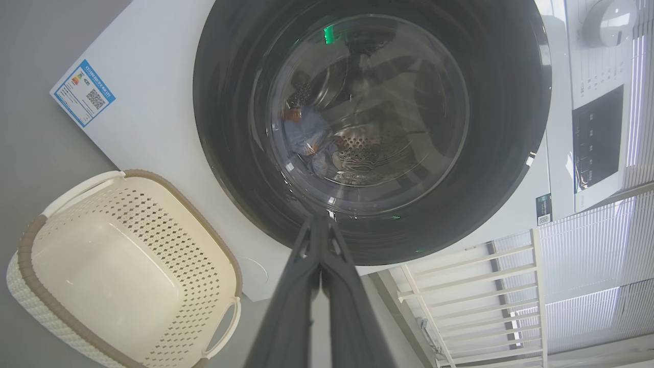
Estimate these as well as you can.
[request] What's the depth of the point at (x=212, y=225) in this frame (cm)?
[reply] The camera's distance to the point at (x=212, y=225) comes out to 50.9 cm.
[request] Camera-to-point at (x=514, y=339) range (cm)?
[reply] The point at (x=514, y=339) appears at a camera distance of 194.4 cm.
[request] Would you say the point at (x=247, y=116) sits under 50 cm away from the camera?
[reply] Yes
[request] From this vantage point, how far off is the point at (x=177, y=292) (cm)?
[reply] The z-distance from the camera to the point at (x=177, y=292) is 49.8 cm.
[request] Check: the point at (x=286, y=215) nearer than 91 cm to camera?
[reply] Yes
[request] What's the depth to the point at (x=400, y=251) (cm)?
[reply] The estimated depth of the point at (x=400, y=251) from the camera is 43.9 cm.
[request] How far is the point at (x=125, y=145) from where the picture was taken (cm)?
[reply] The range from the camera to the point at (x=125, y=145) is 42.7 cm.
